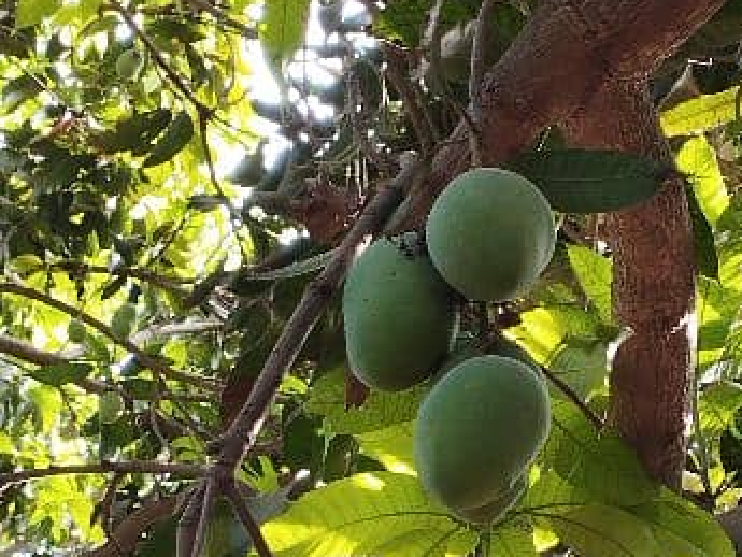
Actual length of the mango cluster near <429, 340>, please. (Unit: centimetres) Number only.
19
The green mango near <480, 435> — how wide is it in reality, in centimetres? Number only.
7
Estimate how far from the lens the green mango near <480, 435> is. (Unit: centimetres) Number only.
119
